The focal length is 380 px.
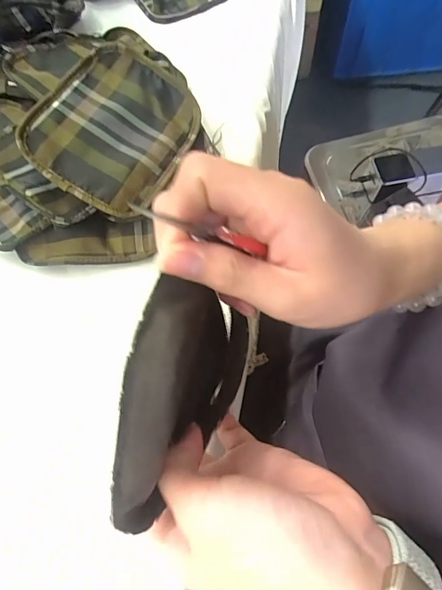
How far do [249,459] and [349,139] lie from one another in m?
0.621

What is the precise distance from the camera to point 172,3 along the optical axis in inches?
18.55

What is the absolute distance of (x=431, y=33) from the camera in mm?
1331

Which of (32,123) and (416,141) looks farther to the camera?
(416,141)

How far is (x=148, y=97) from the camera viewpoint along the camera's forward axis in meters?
0.336

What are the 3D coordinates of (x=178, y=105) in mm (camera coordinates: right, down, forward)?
(-39, -172, 348)

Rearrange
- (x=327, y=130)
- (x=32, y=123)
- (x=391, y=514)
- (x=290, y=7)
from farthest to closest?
(x=327, y=130) → (x=290, y=7) → (x=32, y=123) → (x=391, y=514)

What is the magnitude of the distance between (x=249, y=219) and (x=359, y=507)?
138 millimetres

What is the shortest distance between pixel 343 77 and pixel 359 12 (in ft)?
0.788

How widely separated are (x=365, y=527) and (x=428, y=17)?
1655 mm

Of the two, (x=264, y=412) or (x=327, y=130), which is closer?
(x=264, y=412)

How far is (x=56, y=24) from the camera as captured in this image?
0.397 m

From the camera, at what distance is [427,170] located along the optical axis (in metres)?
0.587

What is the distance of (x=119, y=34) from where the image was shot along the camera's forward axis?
1.447 feet

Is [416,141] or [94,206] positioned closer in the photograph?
[94,206]

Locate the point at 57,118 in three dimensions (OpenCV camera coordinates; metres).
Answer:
(-0.133, -0.143, 0.310)

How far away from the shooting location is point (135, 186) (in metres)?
0.317

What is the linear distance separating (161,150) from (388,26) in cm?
138.7

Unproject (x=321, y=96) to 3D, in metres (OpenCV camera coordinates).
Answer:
(0.393, -0.775, 1.493)

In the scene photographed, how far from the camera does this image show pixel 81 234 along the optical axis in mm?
328

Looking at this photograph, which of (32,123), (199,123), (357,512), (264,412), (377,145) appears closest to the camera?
(357,512)

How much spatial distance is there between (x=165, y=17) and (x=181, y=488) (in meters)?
0.521

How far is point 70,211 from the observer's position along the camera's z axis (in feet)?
1.023
